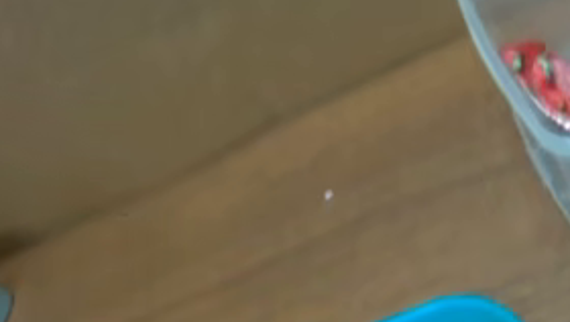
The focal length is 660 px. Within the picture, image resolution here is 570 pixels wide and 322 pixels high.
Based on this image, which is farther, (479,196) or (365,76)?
(365,76)

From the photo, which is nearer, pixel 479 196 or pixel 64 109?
pixel 479 196

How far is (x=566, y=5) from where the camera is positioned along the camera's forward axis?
1.402 feet

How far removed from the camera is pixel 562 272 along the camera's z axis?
0.353 metres

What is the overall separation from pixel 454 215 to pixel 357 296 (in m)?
0.083

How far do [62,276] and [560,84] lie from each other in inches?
18.82

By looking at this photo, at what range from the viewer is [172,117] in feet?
1.998

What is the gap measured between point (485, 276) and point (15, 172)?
461 mm

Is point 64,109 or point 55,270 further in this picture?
point 55,270

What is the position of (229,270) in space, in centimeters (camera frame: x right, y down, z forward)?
(-4.2, 8.4, 51.2)

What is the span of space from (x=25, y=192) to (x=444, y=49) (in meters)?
0.422

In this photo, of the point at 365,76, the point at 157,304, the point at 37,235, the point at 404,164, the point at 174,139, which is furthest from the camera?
the point at 37,235

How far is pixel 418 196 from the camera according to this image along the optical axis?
45.5 cm

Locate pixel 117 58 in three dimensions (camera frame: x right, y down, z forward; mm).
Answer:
(-137, -85, 567)

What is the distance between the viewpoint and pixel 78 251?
2.148 ft

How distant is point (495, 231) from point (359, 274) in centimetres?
9.5

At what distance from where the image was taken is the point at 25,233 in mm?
704

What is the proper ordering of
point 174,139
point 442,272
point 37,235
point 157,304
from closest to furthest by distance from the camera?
1. point 442,272
2. point 157,304
3. point 174,139
4. point 37,235

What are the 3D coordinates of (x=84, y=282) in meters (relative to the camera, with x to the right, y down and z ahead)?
(-0.180, 0.110, 0.613)

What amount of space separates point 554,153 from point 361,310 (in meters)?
0.180

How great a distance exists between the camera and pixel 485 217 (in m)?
0.411

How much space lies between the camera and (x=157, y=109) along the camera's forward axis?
0.603 meters

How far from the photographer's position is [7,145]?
62.6cm
